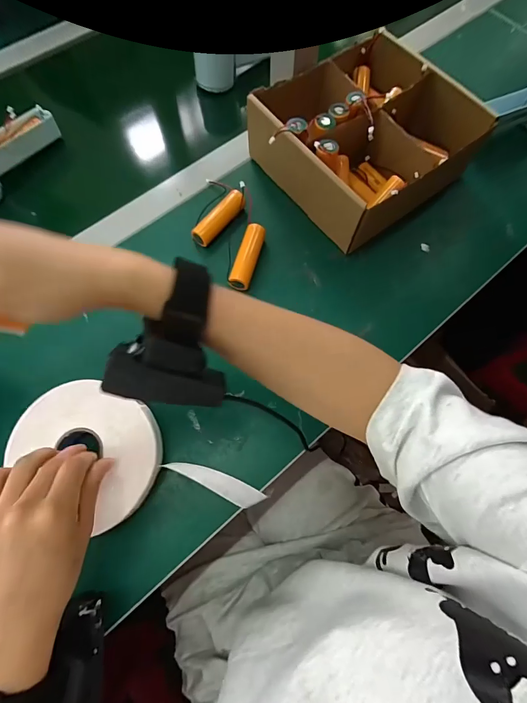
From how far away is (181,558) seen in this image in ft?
0.94

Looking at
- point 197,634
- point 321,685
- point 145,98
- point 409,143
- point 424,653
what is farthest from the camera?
point 145,98

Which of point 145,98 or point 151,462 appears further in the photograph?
point 145,98

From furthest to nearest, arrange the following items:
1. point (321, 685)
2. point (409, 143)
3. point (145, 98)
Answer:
1. point (145, 98)
2. point (409, 143)
3. point (321, 685)

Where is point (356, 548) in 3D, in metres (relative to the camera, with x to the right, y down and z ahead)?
(0.109, 0.231, 0.402)

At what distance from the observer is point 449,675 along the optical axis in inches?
5.92

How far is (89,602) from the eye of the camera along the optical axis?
10.00 inches

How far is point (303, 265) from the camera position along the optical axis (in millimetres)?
374

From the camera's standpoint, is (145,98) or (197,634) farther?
(145,98)

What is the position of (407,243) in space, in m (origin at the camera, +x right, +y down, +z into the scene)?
(0.163, -0.122, 0.387)

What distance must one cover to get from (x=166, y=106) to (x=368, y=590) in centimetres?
80.2

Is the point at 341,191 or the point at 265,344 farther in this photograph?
the point at 341,191

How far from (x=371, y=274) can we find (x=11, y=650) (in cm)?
41.0

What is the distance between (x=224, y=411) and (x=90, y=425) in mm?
117

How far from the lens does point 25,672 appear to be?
20.4 centimetres

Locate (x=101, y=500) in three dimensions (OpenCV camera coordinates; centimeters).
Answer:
(-13.2, 12.1, 27.8)

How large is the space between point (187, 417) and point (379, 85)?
1.498ft

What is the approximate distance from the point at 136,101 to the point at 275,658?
2.762 feet

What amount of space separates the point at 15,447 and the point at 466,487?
0.34 meters

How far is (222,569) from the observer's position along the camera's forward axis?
424 millimetres

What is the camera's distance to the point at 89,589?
0.27 meters

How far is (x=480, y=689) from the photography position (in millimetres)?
140

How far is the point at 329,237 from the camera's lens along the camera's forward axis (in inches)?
15.19
